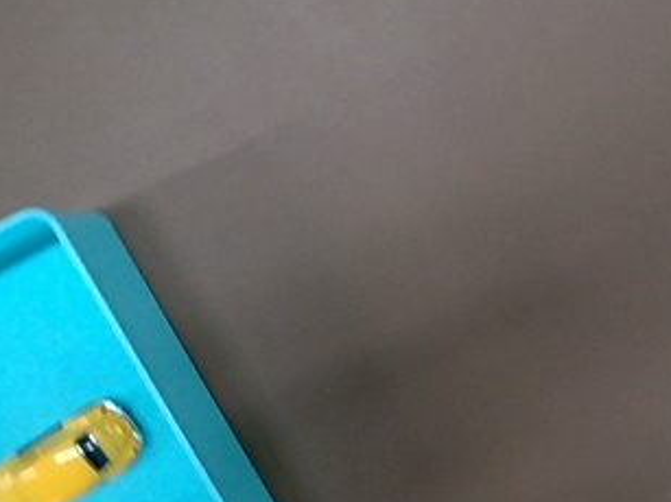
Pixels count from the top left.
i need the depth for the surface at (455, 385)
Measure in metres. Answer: 0.544
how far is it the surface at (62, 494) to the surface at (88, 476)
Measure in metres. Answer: 0.021
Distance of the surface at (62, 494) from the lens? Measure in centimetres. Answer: 53.1
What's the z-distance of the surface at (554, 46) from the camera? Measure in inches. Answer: 20.0
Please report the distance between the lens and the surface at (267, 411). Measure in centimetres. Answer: 55.2
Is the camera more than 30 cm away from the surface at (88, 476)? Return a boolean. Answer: true
